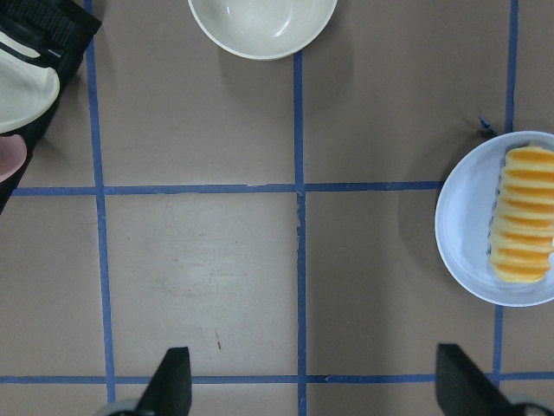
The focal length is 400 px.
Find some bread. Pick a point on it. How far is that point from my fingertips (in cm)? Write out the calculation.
Where the fingertips would meet: pixel (310, 353), depth: about 16.0 cm
Bread: pixel (522, 227), depth: about 43.3 cm
Ahead = object depth - fingertip depth = 43.3 - 16.0 = 27.3 cm
Right of the fingertips: about 25.0 cm
Down from the fingertips: about -3.8 cm
Straight-line distance = sqrt(ahead^2 + right^2 + down^2) = sqrt(27.3^2 + 25.0^2 + (-3.8)^2) = 37.2 cm
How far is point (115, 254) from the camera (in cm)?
49.0
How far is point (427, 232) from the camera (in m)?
0.482
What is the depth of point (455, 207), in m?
0.471
